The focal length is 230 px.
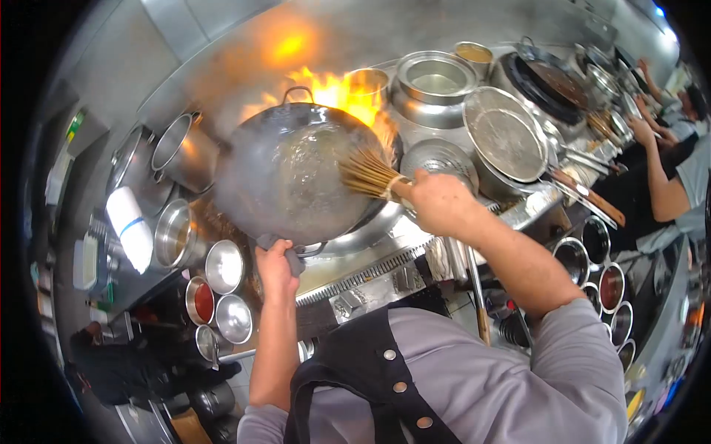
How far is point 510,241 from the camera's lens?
0.27m

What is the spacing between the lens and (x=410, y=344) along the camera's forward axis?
257 mm

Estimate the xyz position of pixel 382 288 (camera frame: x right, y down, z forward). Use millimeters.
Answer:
(17, 185, 578)

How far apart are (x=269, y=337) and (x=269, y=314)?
39 millimetres

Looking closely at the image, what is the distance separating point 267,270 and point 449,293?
115.4 centimetres

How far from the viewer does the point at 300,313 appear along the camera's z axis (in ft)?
1.93

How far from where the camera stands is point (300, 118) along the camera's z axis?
605 mm

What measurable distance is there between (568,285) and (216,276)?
0.84m

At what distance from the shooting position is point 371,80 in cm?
72.5

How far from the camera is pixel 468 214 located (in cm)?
28.3

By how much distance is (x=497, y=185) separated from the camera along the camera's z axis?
25.49 inches

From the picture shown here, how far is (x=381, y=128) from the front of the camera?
602 millimetres

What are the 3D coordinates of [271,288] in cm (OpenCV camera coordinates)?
(-16.9, 11.4, 33.1)

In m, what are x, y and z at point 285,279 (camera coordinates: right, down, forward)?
(-0.150, 0.102, 0.349)

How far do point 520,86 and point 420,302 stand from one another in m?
1.24

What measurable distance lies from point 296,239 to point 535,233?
207.2 cm

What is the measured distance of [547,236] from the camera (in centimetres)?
144.0

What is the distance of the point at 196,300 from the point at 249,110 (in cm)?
64.7
